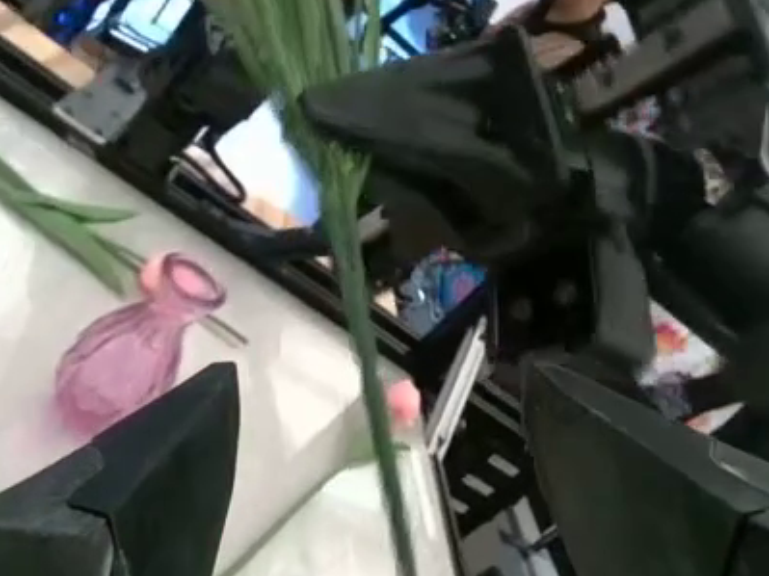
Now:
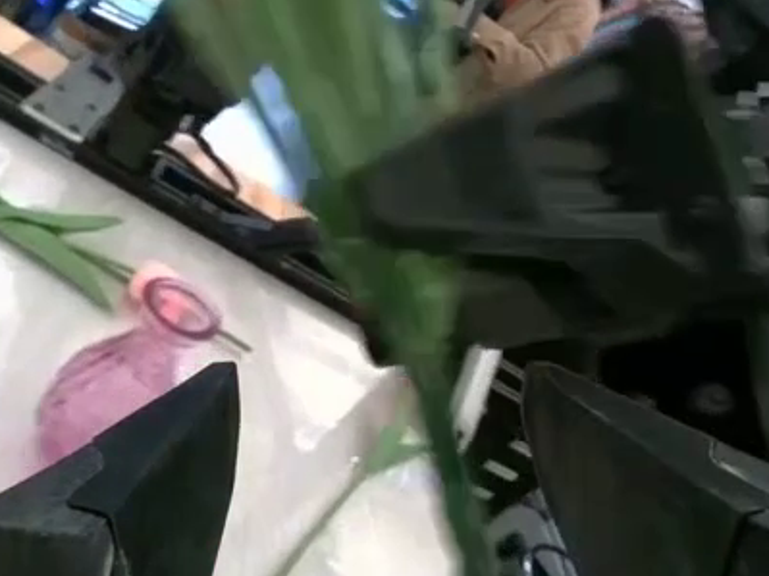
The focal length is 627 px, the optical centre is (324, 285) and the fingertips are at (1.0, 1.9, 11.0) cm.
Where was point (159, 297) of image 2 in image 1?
[173, 269]
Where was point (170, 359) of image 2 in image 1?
[179, 326]
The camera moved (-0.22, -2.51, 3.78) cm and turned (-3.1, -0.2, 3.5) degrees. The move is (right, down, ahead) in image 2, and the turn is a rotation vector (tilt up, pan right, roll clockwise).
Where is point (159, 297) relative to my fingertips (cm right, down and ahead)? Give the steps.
In image 1: (173, 269)
Lens distortion: small
Corrected for the turn = (173, 269) rotated by (3.1, 0.2, -3.5) degrees = (173, 244)
Shift in y = 244 − 297 = -53 px
Pixels from centre = 244 − 285 = -41 px
Depth = (focal length × move down − pixels from centre × move ahead) ÷ shift = (627 × (-2.51) − (-41) × 3.78) ÷ (-53) = (-1573.77 − (-154.98)) ÷ (-53) = -1418.79 ÷ (-53) = 26.8 cm
Right of the camera = (x − centre x) × depth ÷ focal length = (159 − 324) × 26.8 ÷ 627 = -7.1 cm
Down from the camera = (y − centre y) × depth ÷ focal length = (297 − 285) × 26.8 ÷ 627 = 0.5 cm
Offset = (right, down, depth) − fingertips = (-7.1, 0.5, 26.8) − (1.0, 1.9, 11.0) = (-8.1, -1.4, 15.8) cm
Would the fingertips close on that exact spot? no
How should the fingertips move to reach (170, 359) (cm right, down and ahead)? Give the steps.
In image 1: (179, 326)
Lens distortion: small
Corrected for the turn = (179, 326) rotated by (3.1, 0.2, -3.5) degrees = (183, 301)
Shift in y = 301 − 359 = -58 px
Pixels from centre = 301 − 285 = 16 px
Depth = (focal length × move down − pixels from centre × move ahead) ÷ shift = (627 × (-2.51) − 16 × 3.78) ÷ (-58) = (-1573.77 − 60.48) ÷ (-58) = -1634.25 ÷ (-58) = 28.2 cm
Right of the camera = (x − centre x) × depth ÷ focal length = (170 − 324) × 28.2 ÷ 627 = -6.9 cm
Down from the camera = (y − centre y) × depth ÷ focal length = (359 − 285) × 28.2 ÷ 627 = 3.3 cm
Offset = (right, down, depth) − fingertips = (-6.9, 3.3, 28.2) − (1.0, 1.9, 11.0) = (-7.9, 1.4, 17.2) cm
Would the fingertips close on that exact spot? no
